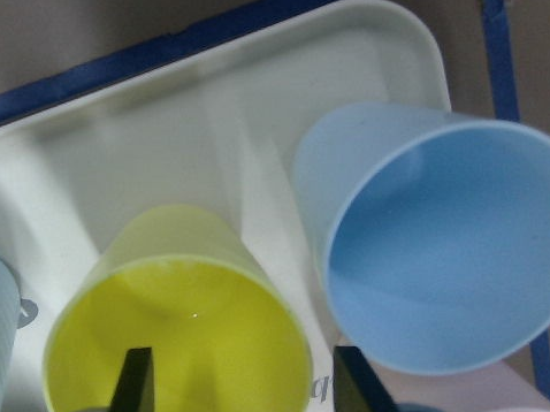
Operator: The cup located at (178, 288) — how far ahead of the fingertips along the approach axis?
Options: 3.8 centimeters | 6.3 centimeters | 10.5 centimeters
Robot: 6.3 centimeters
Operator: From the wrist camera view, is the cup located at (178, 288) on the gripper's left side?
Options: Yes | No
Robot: Yes
